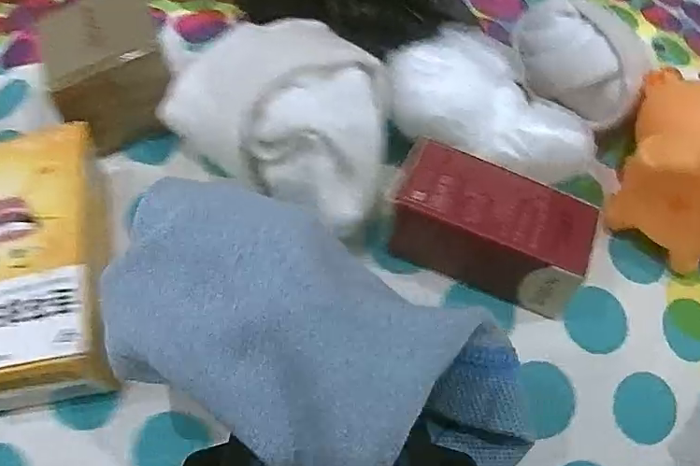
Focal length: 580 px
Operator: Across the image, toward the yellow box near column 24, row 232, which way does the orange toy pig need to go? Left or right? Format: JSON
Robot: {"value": "left"}
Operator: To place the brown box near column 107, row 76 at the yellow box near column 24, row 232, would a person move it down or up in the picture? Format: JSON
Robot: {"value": "down"}
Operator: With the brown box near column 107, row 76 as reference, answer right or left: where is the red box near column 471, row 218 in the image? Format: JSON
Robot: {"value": "right"}
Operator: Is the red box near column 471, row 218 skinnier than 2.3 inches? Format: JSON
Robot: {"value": true}
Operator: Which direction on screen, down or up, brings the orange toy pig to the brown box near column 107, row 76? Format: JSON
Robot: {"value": "up"}
